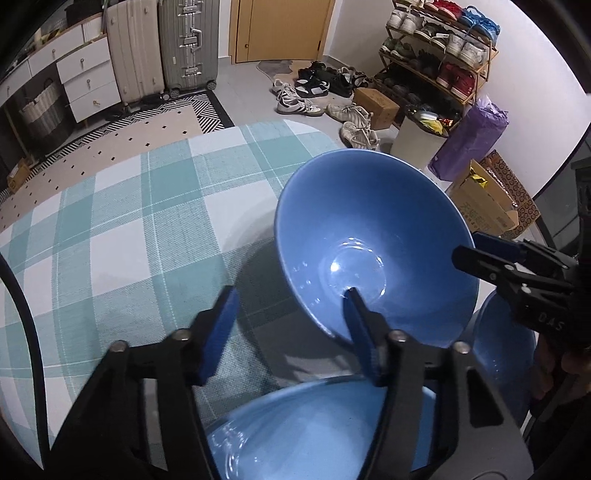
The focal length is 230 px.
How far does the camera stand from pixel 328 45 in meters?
2.046

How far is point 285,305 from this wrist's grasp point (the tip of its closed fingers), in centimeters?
8.4

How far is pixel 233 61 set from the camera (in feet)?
5.958

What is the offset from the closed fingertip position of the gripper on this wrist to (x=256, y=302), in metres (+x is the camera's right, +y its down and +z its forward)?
(-0.031, 0.032, 0.073)

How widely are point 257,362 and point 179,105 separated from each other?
1724 mm

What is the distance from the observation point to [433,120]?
94.0cm

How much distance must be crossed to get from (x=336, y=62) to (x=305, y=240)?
2.814 meters

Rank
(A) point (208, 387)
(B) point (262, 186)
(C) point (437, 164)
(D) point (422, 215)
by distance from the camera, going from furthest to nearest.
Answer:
(C) point (437, 164)
(B) point (262, 186)
(D) point (422, 215)
(A) point (208, 387)

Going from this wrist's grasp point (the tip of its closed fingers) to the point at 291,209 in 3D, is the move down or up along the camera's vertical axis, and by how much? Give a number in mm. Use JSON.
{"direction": "up", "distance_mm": 51}

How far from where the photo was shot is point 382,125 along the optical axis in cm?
138.9

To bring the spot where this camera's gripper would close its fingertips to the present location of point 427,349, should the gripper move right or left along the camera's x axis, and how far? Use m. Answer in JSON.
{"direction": "right", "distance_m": 0.052}

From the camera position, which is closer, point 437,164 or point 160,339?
point 160,339

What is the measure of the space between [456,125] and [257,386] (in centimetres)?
163.2

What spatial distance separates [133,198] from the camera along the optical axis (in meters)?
0.239

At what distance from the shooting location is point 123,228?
218mm

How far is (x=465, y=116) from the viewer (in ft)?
3.057

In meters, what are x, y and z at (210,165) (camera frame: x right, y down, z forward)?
(-0.106, -0.089, 0.284)

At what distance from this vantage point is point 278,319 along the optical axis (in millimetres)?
198

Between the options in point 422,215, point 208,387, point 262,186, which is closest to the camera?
point 208,387

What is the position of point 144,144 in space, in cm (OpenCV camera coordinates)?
(-86.2, -51.8, 107.9)

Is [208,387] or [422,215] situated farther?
[422,215]

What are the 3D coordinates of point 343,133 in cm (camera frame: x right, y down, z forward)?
(34.9, -63.4, 133.8)

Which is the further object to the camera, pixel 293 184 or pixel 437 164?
pixel 437 164

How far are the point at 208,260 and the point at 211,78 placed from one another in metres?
1.719

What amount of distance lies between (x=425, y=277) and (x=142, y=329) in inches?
11.18

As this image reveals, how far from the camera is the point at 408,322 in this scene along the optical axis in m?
0.171

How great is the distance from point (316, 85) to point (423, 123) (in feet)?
3.119
